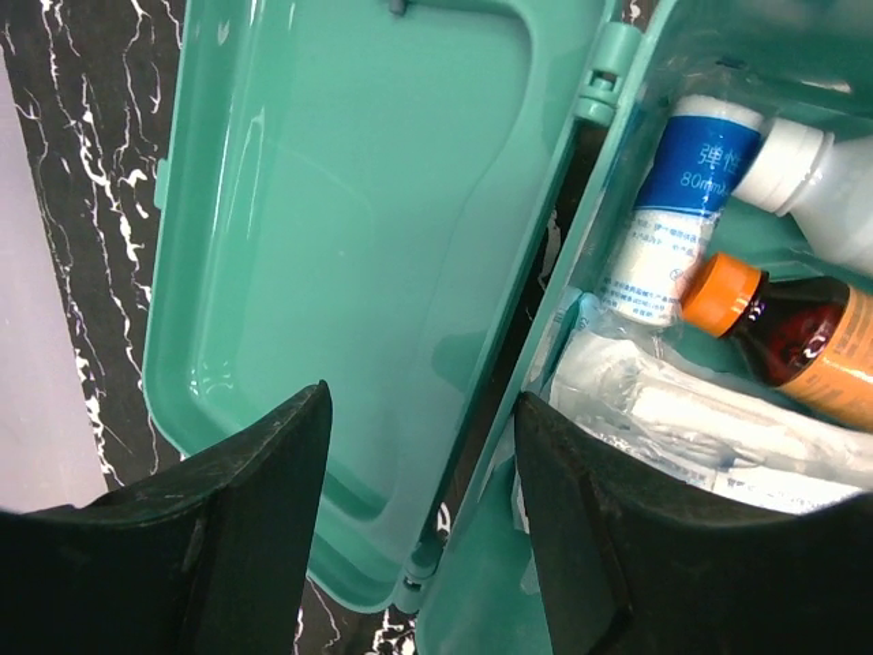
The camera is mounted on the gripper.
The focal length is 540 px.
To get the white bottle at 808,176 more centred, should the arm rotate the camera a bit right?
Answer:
yes
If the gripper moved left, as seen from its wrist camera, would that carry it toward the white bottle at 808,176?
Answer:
no
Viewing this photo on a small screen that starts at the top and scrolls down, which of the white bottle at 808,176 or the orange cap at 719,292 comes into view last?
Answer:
the orange cap
